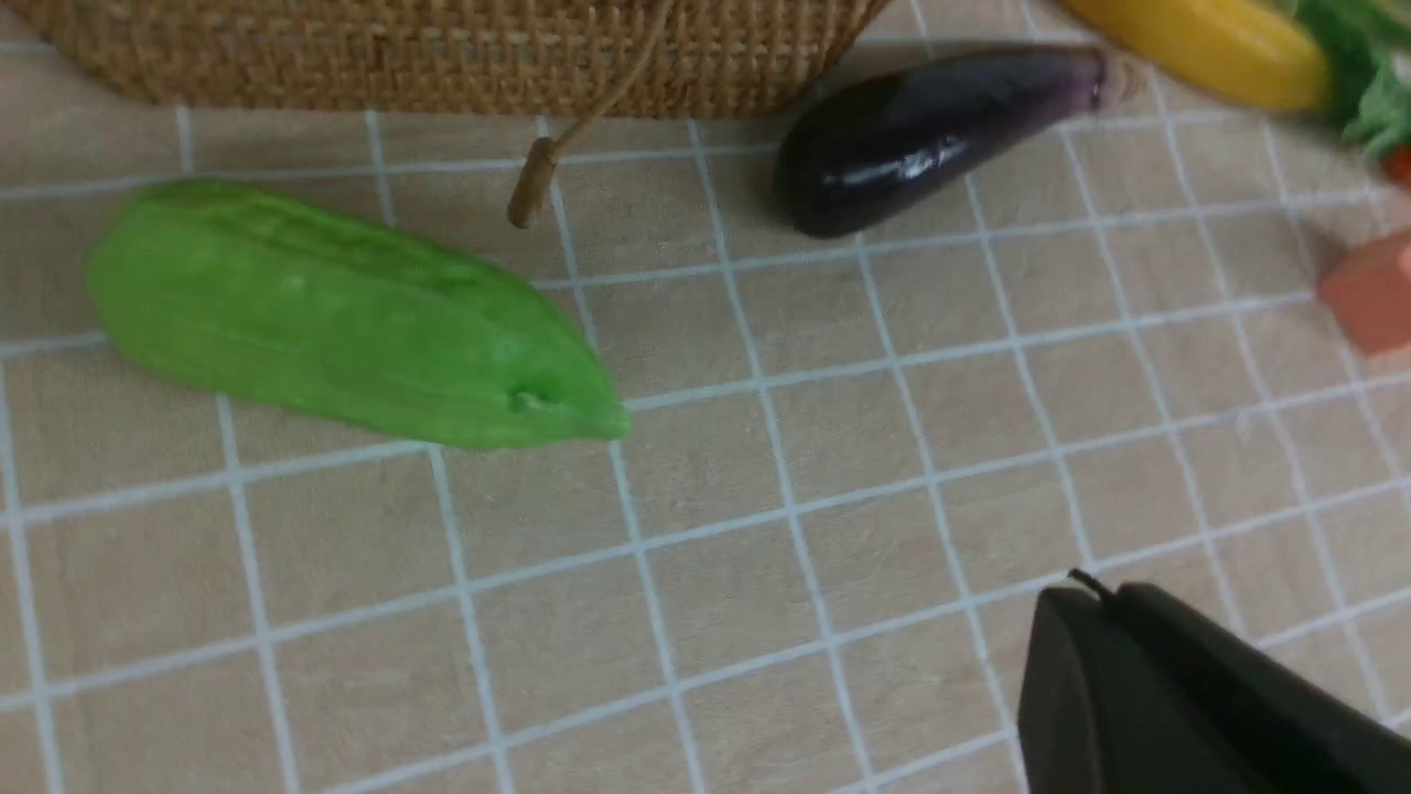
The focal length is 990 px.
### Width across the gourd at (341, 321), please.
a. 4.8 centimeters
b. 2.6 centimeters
a

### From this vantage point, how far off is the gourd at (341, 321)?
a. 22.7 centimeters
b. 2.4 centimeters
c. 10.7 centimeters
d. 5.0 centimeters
a

